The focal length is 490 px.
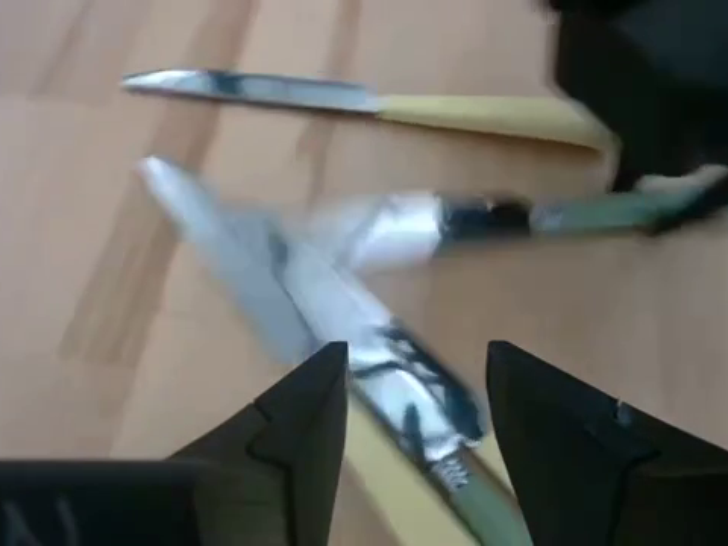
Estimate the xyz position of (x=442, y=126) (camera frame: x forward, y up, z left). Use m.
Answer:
(0.213, 0.064, -0.034)

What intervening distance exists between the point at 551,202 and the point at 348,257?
0.294ft

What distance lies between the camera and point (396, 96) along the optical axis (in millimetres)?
217

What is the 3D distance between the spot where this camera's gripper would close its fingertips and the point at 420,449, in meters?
0.064

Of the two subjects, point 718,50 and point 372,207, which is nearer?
point 718,50

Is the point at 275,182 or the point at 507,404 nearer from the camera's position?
the point at 507,404

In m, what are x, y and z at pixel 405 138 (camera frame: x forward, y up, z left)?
(0.209, 0.057, -0.018)

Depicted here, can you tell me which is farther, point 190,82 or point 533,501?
point 190,82

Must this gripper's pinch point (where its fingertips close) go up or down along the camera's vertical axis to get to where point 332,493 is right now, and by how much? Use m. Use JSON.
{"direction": "down", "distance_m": 0.021}

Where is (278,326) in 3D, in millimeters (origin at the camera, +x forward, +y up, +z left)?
(170, -19, 30)

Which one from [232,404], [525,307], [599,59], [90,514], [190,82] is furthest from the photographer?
[190,82]

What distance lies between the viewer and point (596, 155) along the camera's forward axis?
217 millimetres

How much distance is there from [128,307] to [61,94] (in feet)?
0.325

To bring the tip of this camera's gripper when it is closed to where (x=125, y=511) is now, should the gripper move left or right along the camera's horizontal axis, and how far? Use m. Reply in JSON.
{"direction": "left", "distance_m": 0.029}

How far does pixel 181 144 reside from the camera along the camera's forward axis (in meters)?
0.196

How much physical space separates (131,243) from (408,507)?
13.1 cm

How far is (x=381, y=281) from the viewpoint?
18.2 cm

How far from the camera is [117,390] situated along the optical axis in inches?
6.19

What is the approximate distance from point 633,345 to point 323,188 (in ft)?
0.434

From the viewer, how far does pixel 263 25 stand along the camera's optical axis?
0.739 feet

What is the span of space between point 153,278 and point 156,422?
0.163 feet

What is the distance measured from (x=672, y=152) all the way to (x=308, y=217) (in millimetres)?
120

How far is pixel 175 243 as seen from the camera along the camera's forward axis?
0.179 m

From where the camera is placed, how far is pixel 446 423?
163 millimetres

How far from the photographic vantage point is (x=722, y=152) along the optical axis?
0.352 feet

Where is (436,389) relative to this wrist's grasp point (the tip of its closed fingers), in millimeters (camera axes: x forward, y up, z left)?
(58, -21, -13)

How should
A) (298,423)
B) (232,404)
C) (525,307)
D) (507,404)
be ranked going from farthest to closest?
1. (525,307)
2. (232,404)
3. (507,404)
4. (298,423)
